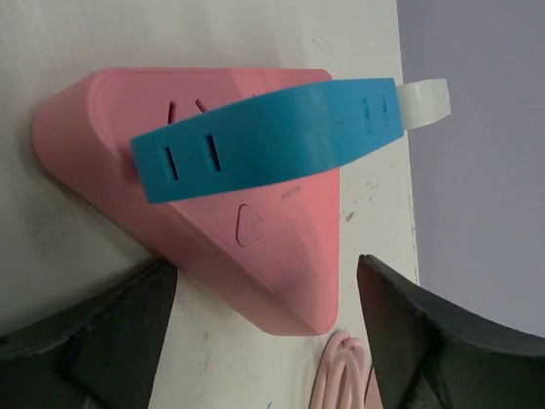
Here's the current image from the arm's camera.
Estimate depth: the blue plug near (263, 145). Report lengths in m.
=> ~0.065m.
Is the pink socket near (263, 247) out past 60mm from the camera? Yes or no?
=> Yes.
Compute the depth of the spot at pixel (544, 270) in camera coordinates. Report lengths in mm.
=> ~472mm.
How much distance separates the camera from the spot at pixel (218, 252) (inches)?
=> ~4.6in.
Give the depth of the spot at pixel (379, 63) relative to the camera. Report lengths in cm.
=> ~36.4cm.
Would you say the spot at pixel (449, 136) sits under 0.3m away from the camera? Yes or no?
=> No.
